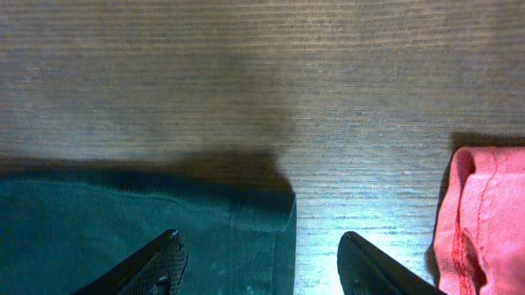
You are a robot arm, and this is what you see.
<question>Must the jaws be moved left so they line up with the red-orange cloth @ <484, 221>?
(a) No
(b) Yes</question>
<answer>a</answer>
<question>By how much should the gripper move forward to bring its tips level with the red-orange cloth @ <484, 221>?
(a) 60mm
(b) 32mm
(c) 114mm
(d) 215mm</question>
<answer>b</answer>
